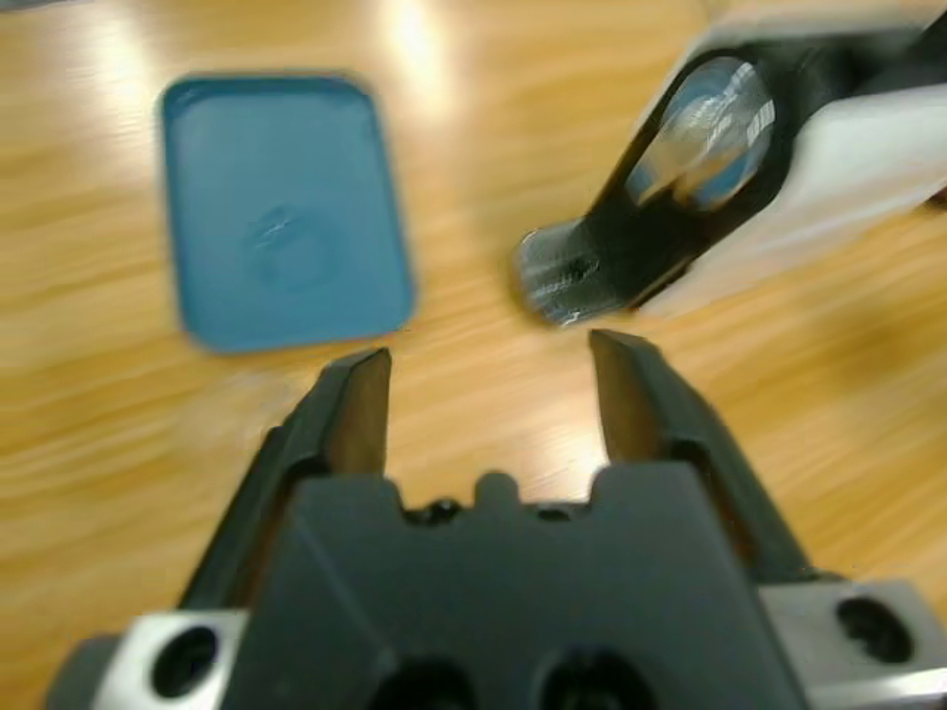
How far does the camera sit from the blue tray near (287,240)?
34.0 cm
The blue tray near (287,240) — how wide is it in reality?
16.6 cm
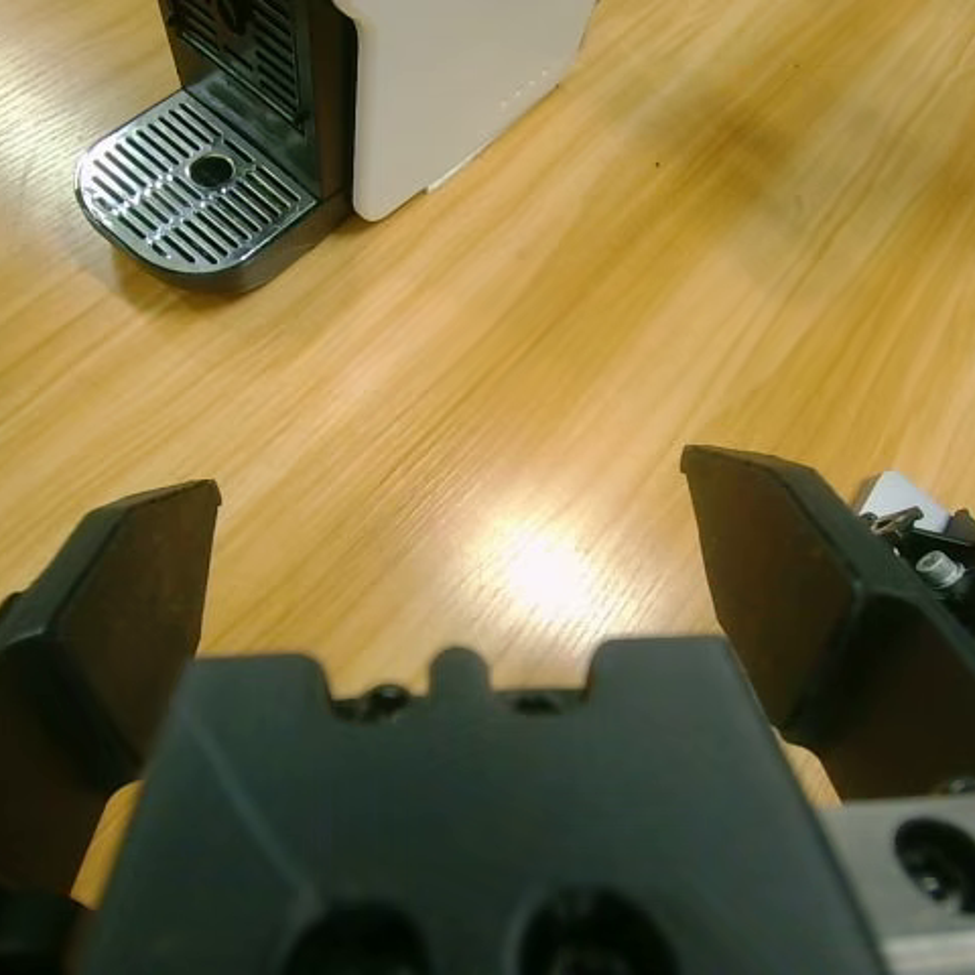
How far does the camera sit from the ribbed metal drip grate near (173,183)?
25.3 cm
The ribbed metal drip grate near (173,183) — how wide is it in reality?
7.8 cm
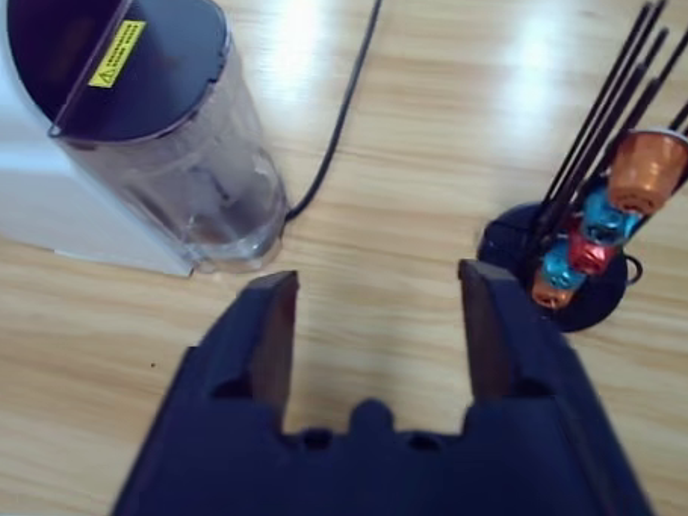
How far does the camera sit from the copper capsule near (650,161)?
18.6 cm
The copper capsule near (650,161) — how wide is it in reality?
2.7 cm
